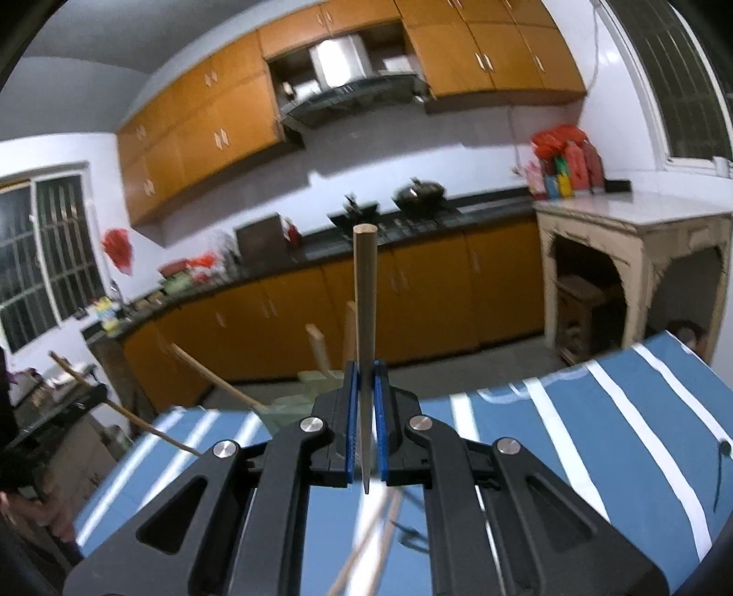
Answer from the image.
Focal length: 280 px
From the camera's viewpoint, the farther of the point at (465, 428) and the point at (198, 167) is the point at (198, 167).
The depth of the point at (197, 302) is 1.7 meters.
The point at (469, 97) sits 1.3 meters from the camera.
